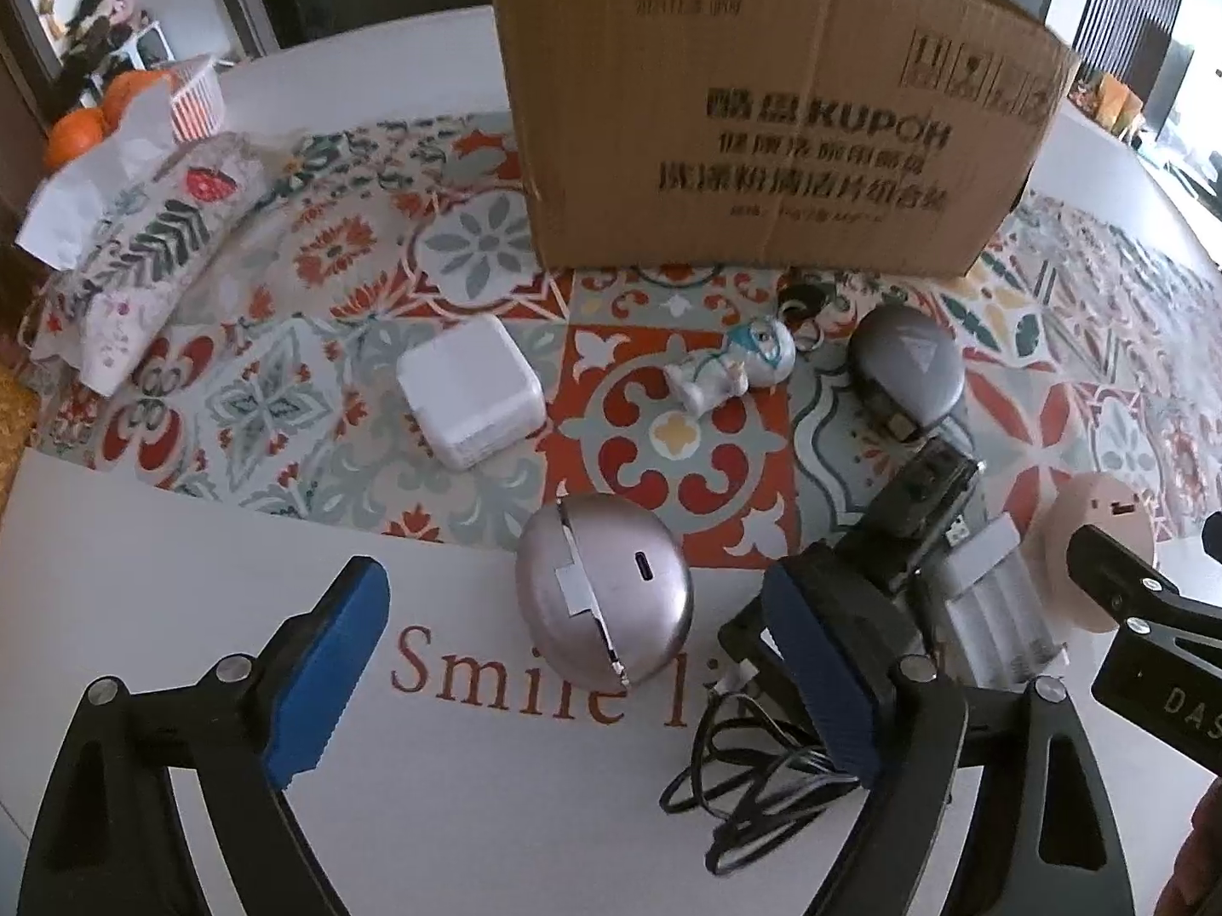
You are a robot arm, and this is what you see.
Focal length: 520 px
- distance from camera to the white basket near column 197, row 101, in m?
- Roughly 0.33 meters.
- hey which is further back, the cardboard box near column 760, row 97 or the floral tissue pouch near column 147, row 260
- The floral tissue pouch is the farther one.
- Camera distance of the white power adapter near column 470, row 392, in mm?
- Its depth is about 177 millimeters.
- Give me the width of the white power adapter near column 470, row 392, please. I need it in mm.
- Close to 44 millimeters.
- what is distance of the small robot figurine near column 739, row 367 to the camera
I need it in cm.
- Its depth is about 18 centimeters.
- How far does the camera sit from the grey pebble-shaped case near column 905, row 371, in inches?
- I'd say 7 inches.
